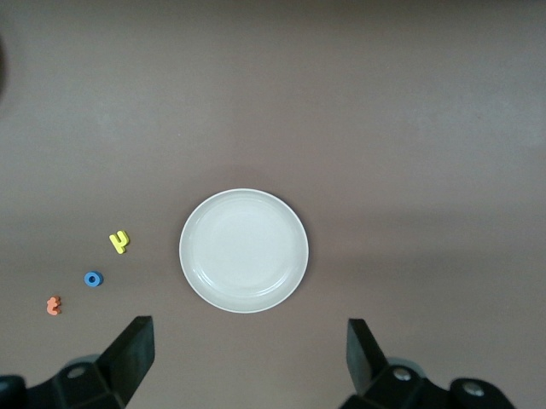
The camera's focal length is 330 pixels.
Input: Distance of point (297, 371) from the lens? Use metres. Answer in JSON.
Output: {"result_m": 0.565}
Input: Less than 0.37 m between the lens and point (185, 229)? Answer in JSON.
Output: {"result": false}
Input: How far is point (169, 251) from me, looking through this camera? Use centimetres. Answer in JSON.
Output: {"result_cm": 53.5}
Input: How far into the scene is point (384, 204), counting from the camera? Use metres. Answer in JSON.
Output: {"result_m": 0.521}
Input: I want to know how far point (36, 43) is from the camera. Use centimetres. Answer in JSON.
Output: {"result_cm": 48.7}
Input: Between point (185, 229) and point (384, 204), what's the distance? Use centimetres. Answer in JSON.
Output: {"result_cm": 31.2}
